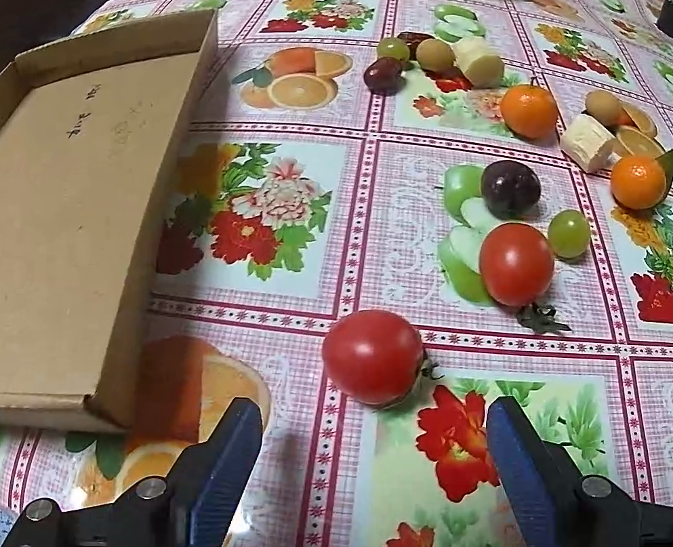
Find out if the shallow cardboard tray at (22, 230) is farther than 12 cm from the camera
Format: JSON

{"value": true}

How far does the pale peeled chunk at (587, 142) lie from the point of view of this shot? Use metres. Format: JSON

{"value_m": 0.200}

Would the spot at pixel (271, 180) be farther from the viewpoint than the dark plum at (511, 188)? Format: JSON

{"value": true}

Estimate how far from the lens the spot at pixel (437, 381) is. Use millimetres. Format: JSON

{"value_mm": 149}

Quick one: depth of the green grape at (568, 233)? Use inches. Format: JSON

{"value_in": 6.6}

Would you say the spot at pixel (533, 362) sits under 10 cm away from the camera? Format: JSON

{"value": false}

